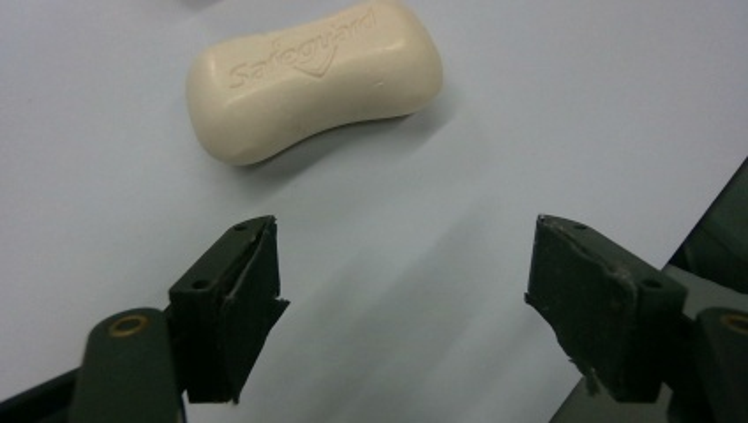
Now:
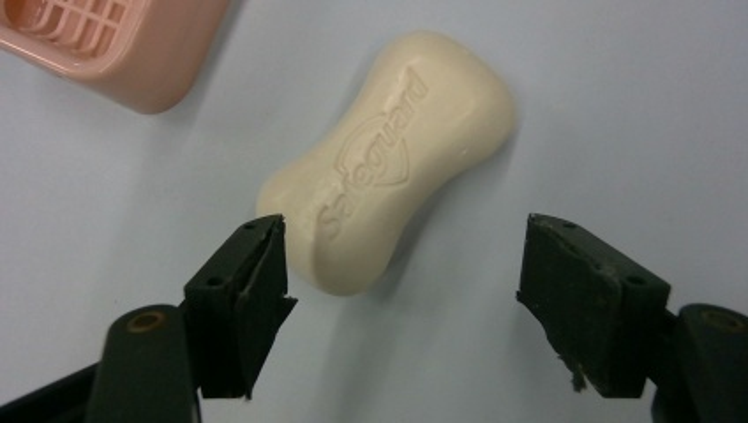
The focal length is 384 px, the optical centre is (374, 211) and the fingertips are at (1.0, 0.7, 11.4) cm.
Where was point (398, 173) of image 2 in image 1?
[318, 67]
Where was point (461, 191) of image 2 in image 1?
[362, 145]
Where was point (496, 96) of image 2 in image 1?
[424, 52]
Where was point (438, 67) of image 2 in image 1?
[392, 15]
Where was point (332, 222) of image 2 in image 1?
[242, 76]
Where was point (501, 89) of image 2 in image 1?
[432, 51]
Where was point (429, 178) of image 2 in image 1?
[341, 88]
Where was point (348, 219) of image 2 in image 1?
[256, 79]
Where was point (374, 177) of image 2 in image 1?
[297, 61]
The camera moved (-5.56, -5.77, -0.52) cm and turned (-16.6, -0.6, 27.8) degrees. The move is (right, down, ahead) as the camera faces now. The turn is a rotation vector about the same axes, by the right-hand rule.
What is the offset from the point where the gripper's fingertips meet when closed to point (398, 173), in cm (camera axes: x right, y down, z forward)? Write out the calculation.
In image 1: (318, 67)
Lens distortion: small
Without the rotation = (318, 67) rotated by (16.6, 0.6, -27.8) degrees = (215, -22)
Parallax in y = -22 − 173 = -195 px
Pixels from centre = -22 − 211 = -233 px
Depth = (focal length × move down − pixels from centre × move ahead) / parallax = (384 × (-5.77) − (-233) × (-0.52)) / (-195) = (-2215.68 − 121.16) / (-195) = -2336.84 / (-195) = 12.0 cm
Right of the camera = (x − centre x) × depth / focal length = (398 − 374) × 12.0 / 384 = 0.8 cm
Down from the camera = (y − centre y) × depth / focal length = (173 − 211) × 12.0 / 384 = -1.2 cm
From the fingertips = (right, down, depth) − fingertips = (0.8, -1.2, 12.0) − (1.0, 0.7, 11.4) = (-0.2, -1.9, 0.6) cm
Between the fingers? maybe
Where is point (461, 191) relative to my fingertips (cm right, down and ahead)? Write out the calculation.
In image 1: (362, 145)
Lens distortion: small
Without the rotation = (362, 145) rotated by (16.6, 0.6, -27.8) degrees = (305, 40)
Parallax in x = 305 − 461 = -156 px
Pixels from centre = 305 − 374 = -69 px
Depth = (focal length × move right − pixels from centre × move ahead) / parallax = (384 × (-5.56) − (-69) × (-0.52)) / (-156) = (-2135.04 − 35.88) / (-156) = -2170.92 / (-156) = 13.9 cm
Right of the camera = (x − centre x) × depth / focal length = (461 − 374) × 13.9 / 384 = 3.1 cm
Down from the camera = (y − centre y) × depth / focal length = (191 − 211) × 13.9 / 384 = -0.7 cm
From the fingertips = (right, down, depth) − fingertips = (3.1, -0.7, 13.9) − (1.0, 0.7, 11.4) = (2.1, -1.4, 2.5) cm
Between the fingers? no
